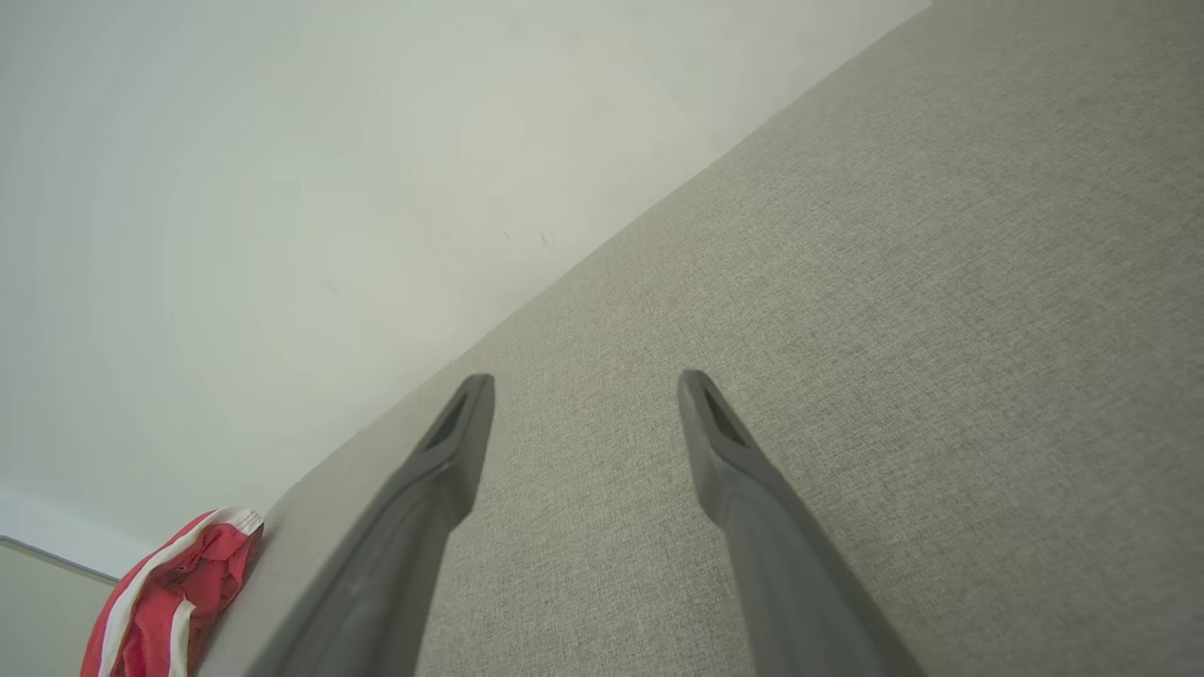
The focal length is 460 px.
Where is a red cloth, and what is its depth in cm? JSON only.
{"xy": [173, 593], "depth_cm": 44.3}
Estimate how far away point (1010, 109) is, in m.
0.219
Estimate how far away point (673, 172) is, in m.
0.567
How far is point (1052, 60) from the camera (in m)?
0.222
